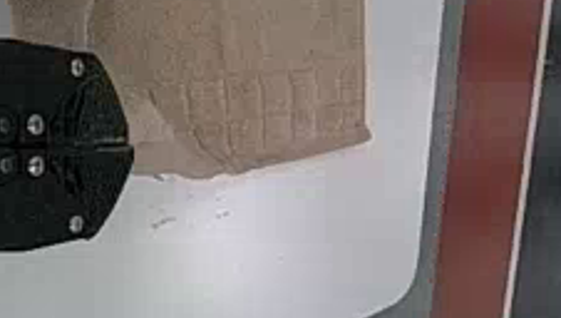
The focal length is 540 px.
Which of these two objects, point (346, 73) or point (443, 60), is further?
point (443, 60)

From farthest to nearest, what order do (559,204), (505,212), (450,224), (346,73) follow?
(559,204)
(505,212)
(450,224)
(346,73)

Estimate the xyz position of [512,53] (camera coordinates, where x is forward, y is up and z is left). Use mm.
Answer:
(2539, 513, -1129)

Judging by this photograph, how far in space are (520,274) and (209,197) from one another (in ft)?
10.451

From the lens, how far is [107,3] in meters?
0.302

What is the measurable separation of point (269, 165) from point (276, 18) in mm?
108

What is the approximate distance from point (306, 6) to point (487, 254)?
263.2 cm

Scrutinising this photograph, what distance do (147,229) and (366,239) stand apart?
23.7 cm

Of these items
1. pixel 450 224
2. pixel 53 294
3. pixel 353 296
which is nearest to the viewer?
pixel 53 294

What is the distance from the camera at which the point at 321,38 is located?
0.422 metres

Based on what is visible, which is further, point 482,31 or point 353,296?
point 482,31

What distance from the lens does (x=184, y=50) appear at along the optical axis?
13.41 inches

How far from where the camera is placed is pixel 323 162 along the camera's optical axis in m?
0.452

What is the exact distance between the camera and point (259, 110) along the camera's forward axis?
1.284 ft

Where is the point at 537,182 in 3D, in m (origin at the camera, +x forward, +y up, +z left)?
(3.075, -0.139, -1.506)

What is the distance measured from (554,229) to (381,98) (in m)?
3.454

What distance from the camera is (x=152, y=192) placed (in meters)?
0.346

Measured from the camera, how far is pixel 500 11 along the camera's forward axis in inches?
93.67

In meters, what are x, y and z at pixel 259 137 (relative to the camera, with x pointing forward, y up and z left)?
(0.396, 0.016, 0.015)

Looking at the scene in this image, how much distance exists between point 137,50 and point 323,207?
0.706 ft

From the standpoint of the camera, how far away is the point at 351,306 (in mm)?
518

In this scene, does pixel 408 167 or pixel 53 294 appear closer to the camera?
pixel 53 294

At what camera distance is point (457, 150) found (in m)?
2.314
